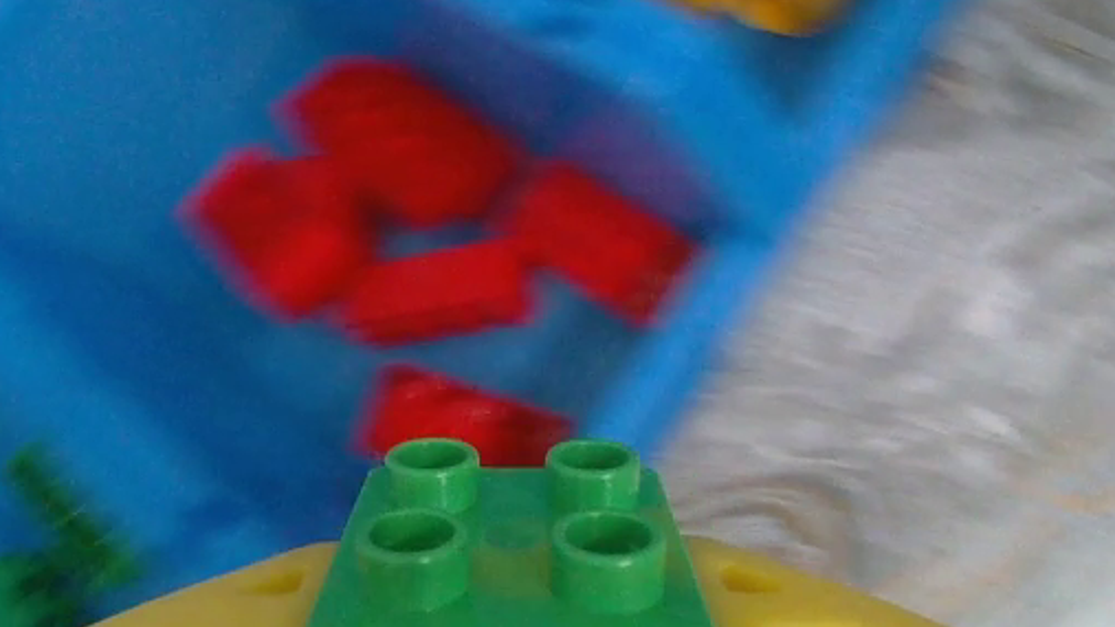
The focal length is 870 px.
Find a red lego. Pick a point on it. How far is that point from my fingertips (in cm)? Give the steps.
Where the fingertips would meet: at (504, 592), depth ≈ 9.3 cm
Red lego: at (421, 155), depth ≈ 30.3 cm
Forward = object depth - fingertip depth = 30.3 - 9.3 = 21.0 cm
Right of the fingertips ≈ -2.6 cm
Down from the fingertips ≈ -7.4 cm
Total distance = sqrt(forward^2 + right^2 + down^2) = sqrt(21.0^2 + (-2.6)^2 + (-7.4)^2) = 22.4 cm
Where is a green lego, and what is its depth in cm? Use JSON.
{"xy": [509, 617], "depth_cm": 6.5}
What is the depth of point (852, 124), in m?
0.237
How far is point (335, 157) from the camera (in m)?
0.303
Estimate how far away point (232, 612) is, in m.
0.073
